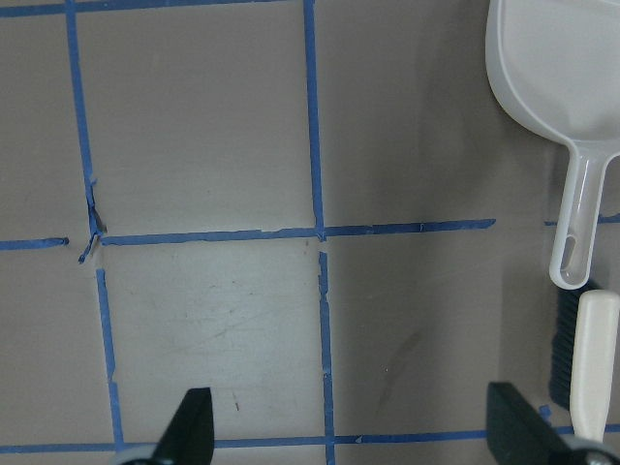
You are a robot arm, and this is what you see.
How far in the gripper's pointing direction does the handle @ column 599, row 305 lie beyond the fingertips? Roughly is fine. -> Approximately 11 in.
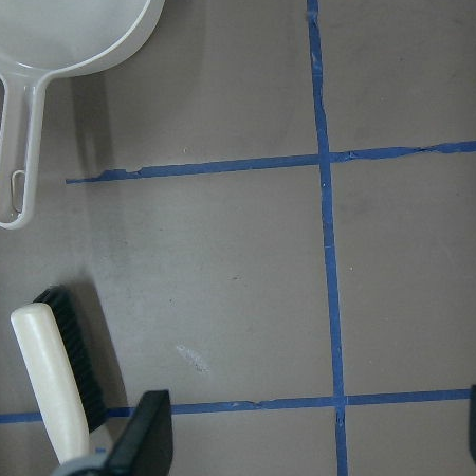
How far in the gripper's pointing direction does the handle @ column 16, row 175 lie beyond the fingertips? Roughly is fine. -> Approximately 10 in.
